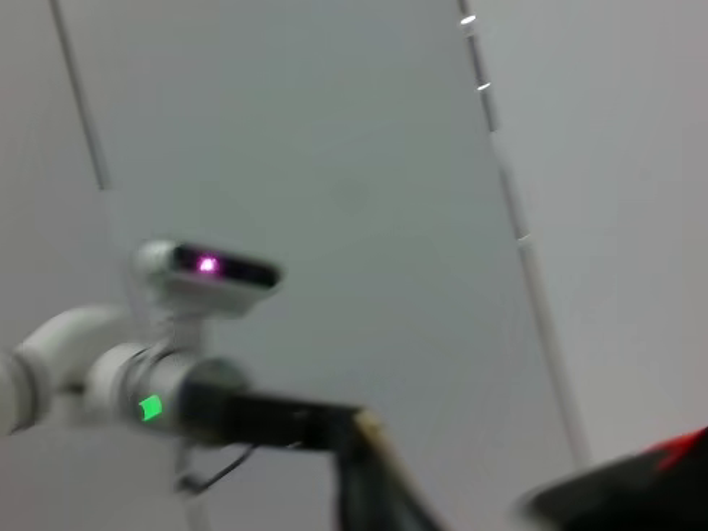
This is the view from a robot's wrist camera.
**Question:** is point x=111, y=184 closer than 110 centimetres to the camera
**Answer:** yes

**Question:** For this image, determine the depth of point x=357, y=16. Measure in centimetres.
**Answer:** ~85.6 centimetres

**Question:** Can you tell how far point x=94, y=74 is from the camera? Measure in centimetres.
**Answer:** ~79.7 centimetres

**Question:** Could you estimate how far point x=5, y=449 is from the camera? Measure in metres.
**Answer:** ~0.775 metres

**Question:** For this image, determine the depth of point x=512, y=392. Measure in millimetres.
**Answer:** ~890 millimetres

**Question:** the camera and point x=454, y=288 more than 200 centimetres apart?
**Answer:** no

